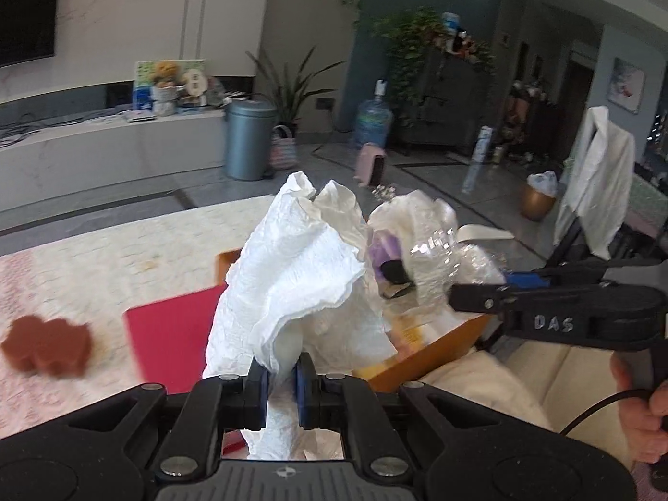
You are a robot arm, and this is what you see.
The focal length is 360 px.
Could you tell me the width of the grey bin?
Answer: 23cm
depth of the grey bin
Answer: 162cm
